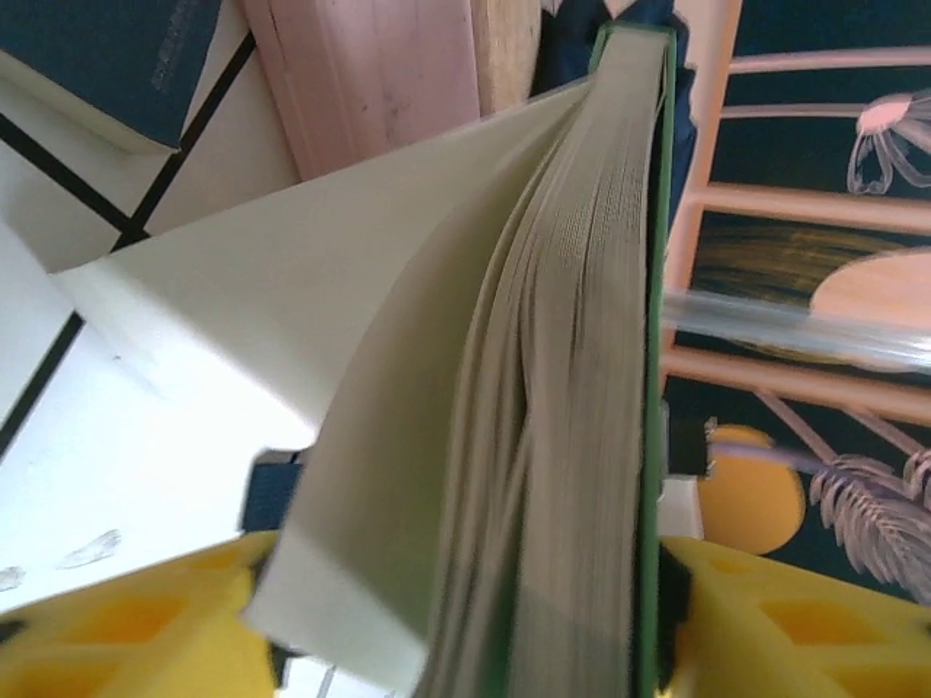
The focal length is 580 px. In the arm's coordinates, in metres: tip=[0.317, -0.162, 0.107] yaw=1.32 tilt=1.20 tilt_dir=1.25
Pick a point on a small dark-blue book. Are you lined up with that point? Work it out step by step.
Small dark-blue book: pixel (118, 64)
Where the gripper would land if it went straight down: (57, 427)
Gap right in the image ≈ 0.031 m
Gap up in the image ≈ 0.070 m
Image right, in the arm's axes = (cos(yaw), sin(yaw)) = (cos(1.32), sin(1.32)) = (0.248, 0.969)
Image up, in the arm's axes = (-sin(yaw), cos(yaw)) = (-0.969, 0.248)
Move = gap right · image right + gap up · image up = 0.031 · (0.248, 0.969) + 0.070 · (-0.969, 0.248) = (-0.060, 0.047) m
New position = tip + move = (0.317, -0.162) + (-0.060, 0.047) = (0.257, -0.115) m
Distance to move = √((-0.060)² + 0.047²) = 0.076 m
Lined up (within 0.02 m)? 0.076 ≥ 0.02, so no
